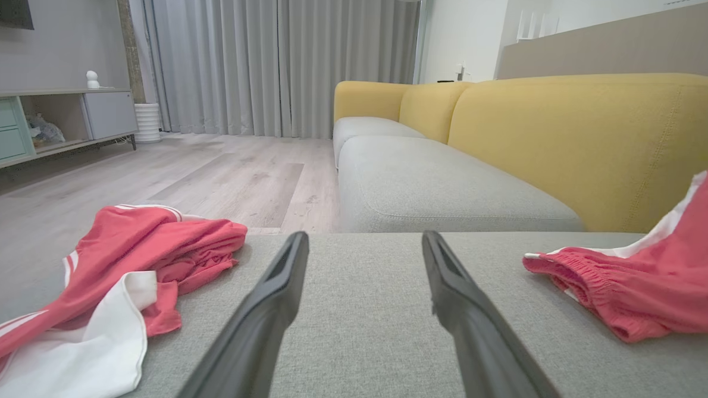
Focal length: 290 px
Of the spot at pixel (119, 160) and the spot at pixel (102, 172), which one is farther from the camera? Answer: spot at pixel (119, 160)
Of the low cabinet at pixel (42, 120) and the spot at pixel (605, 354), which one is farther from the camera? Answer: low cabinet at pixel (42, 120)
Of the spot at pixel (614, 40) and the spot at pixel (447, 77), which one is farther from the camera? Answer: spot at pixel (447, 77)
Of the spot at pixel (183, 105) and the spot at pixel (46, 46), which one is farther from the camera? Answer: spot at pixel (183, 105)
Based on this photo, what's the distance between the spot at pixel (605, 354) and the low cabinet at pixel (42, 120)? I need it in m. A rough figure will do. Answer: 2.9
